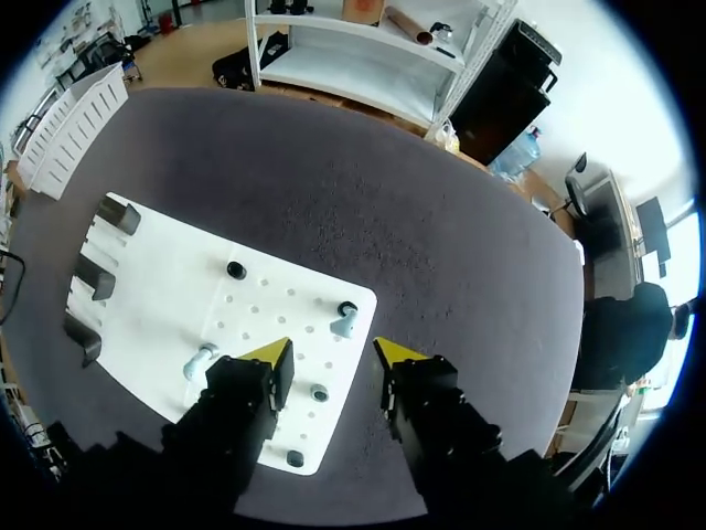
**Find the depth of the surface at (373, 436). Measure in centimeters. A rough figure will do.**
14

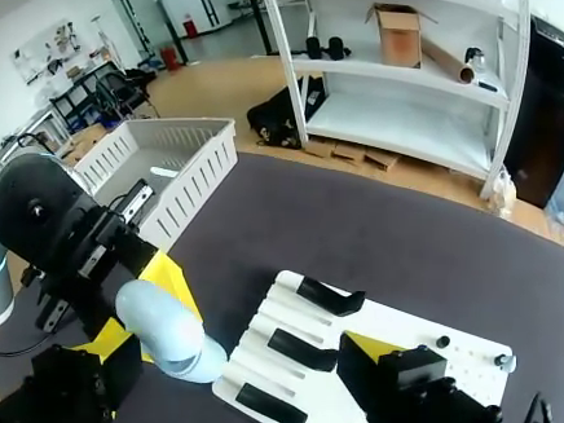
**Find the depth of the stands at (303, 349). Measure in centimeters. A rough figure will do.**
22

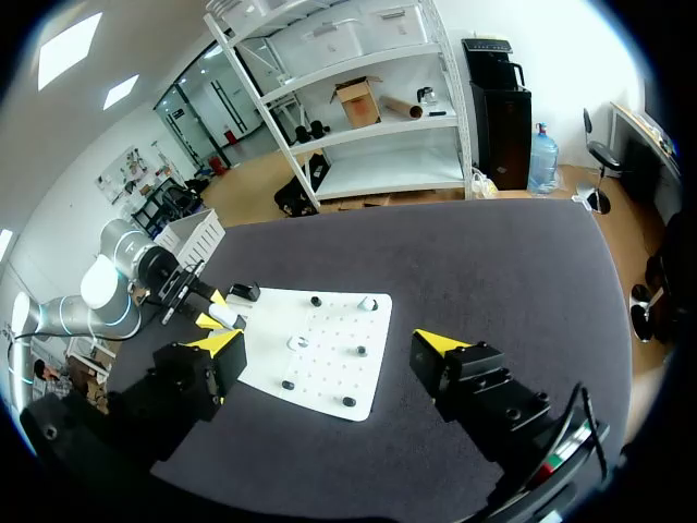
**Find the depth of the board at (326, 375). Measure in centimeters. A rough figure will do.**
24

